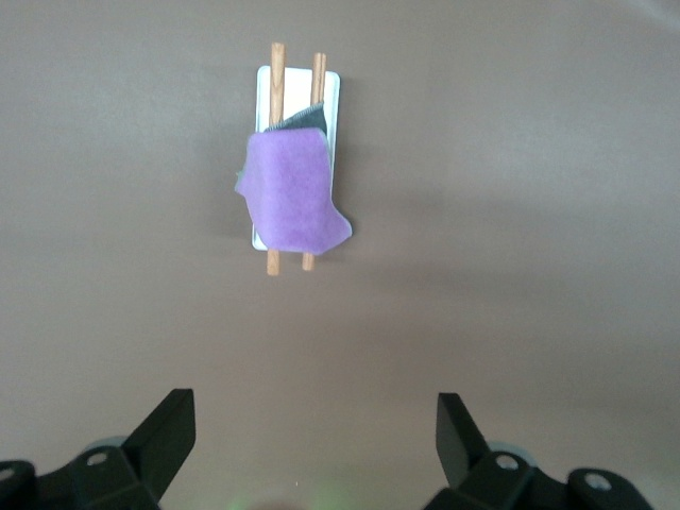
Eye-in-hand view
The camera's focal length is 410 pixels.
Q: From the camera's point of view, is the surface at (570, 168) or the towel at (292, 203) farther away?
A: Probably the surface at (570, 168).
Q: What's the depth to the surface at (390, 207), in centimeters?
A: Its depth is about 58.7 centimeters.
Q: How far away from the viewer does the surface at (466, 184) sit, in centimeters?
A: I'd estimate 58.5 centimeters.
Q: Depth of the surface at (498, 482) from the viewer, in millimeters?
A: 97 millimeters, roughly.
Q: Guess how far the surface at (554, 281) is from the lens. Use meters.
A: That's 0.627 meters.
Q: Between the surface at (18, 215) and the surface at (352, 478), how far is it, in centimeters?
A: My estimate is 64.3 centimeters.
